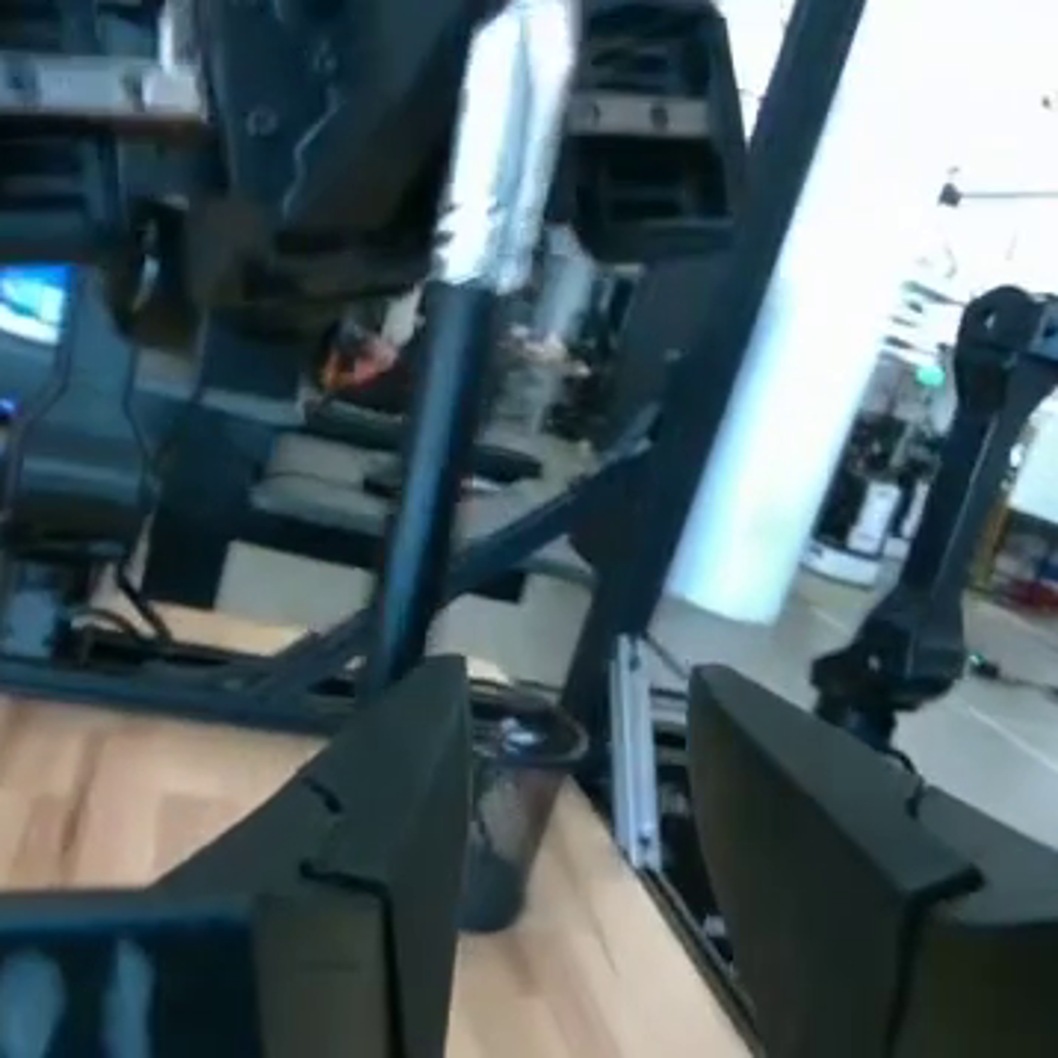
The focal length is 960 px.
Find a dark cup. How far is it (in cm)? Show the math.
Location: (527, 734)
Edge pixels: (516, 921), (532, 700)
Span in the image = √((532 − 516)² + (921 − 700)²) = 222 px
Physical span ≈ 11.4 cm
Distance = focal length × physical span ÷ span in the image = 960 × 11.4 ÷ 222 = 49.3 cm
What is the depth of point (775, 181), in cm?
58.2
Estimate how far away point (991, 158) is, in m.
4.52
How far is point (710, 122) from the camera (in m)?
0.23
